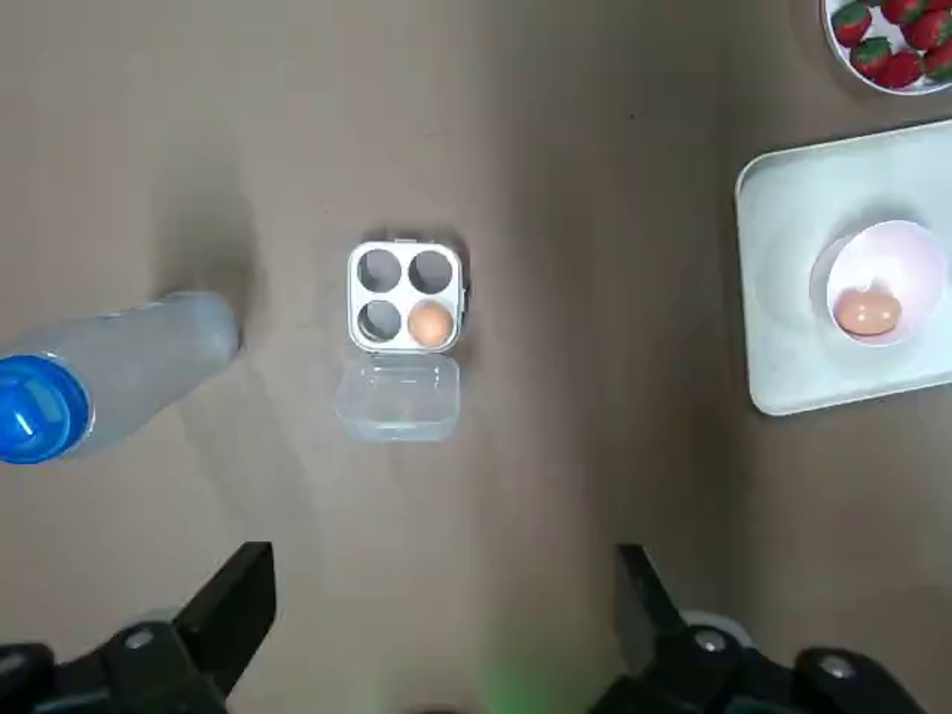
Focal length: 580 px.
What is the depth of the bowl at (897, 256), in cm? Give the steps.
Physical size: about 11.9 cm
Edge pixels: (861, 231), (905, 339)
Size in the image = sqrt((905 - 861)^2 + (339 - 231)^2) = 117 px
Distance = focal length * physical size / size in the image = 580 * 11.9 / 117 = 59.0 cm
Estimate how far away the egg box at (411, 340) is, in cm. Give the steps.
Physical size: about 9.9 cm
Edge pixels: (350, 337), (456, 343)
Size in the image = sqrt((456 - 350)^2 + (343 - 337)^2) = 106 px
Distance = focal length * physical size / size in the image = 580 * 9.9 / 106 = 54.2 cm
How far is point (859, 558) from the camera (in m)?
0.66
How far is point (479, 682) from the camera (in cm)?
66.0
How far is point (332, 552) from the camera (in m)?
0.62
